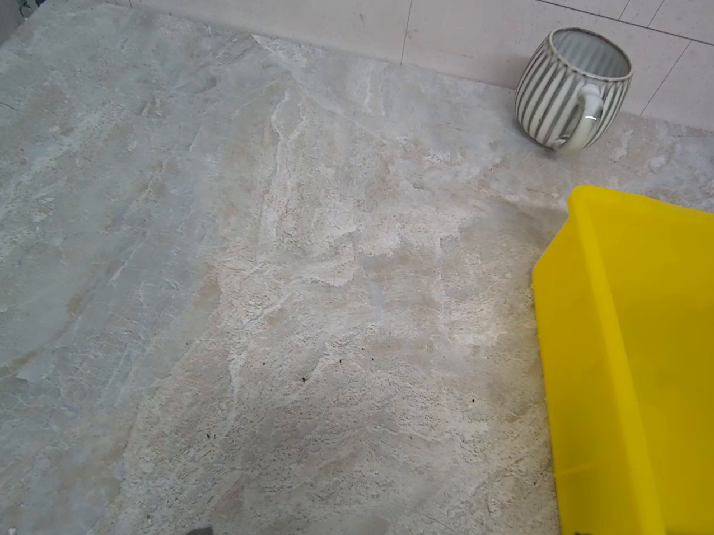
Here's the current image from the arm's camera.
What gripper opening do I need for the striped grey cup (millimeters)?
90 millimeters or so.

